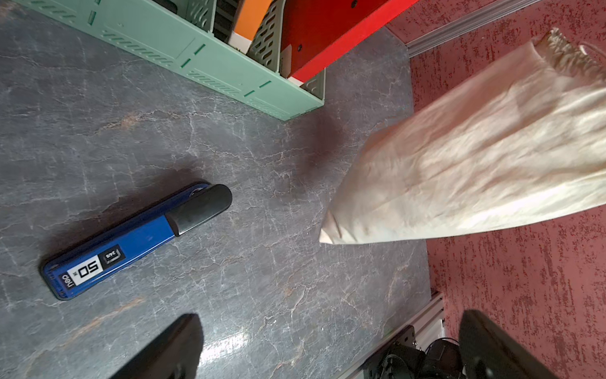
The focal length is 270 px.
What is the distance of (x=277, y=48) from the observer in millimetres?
321

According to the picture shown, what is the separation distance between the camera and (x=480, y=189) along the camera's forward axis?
227 mm

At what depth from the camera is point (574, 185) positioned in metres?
0.195

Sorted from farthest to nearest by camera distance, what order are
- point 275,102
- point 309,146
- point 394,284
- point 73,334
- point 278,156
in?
1. point 394,284
2. point 309,146
3. point 278,156
4. point 275,102
5. point 73,334

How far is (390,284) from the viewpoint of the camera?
61.1 centimetres

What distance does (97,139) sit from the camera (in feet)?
0.909

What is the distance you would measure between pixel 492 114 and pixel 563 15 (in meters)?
0.674

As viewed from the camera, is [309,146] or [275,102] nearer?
[275,102]

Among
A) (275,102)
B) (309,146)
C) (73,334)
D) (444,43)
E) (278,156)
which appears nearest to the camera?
(73,334)

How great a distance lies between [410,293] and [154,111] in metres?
0.653

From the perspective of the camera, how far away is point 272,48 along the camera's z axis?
1.081ft

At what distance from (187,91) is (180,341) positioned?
0.306 m

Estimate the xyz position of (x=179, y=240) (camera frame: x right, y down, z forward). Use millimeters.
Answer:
(-134, 52, 321)

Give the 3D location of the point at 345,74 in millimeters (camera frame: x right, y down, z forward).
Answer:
(95, -231, 563)

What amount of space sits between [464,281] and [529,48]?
27.92 inches

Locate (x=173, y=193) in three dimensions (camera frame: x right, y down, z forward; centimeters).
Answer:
(-14.0, 0.3, 31.8)

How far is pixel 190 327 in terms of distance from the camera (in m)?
0.096

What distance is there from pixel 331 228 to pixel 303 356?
22.2 centimetres

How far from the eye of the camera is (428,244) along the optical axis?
2.722 feet

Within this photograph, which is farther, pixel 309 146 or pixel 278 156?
pixel 309 146

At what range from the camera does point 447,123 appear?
0.240 meters

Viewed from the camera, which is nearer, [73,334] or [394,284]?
[73,334]

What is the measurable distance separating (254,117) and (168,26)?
0.520 feet
